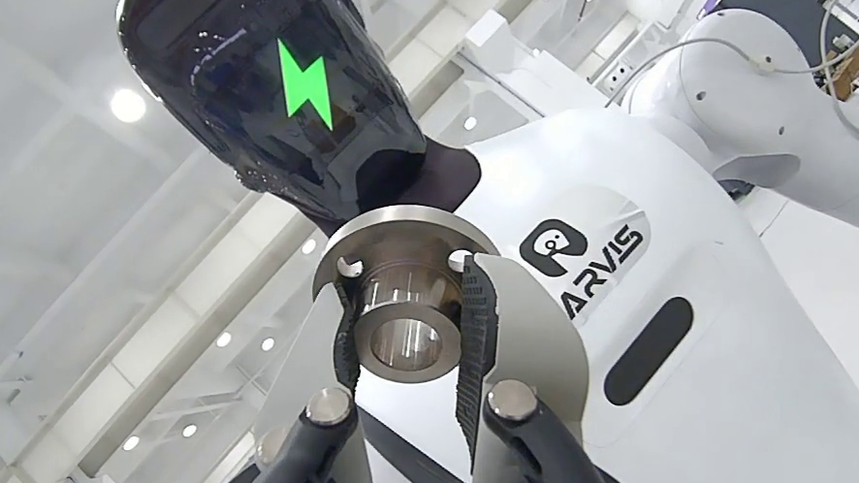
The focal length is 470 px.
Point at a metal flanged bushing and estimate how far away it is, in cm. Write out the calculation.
Location: (393, 257)
Edge pixels: (369, 371), (424, 206)
Apparent size = sqrt((424 - 369)^2 + (371 - 206)^2) = 174 px
Actual size: about 4.9 cm
Depth = focal length * actual size / apparent size = 470 * 4.9 / 174 = 13.2 cm
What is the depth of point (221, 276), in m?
4.56
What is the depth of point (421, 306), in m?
0.12
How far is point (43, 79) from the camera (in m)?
3.13
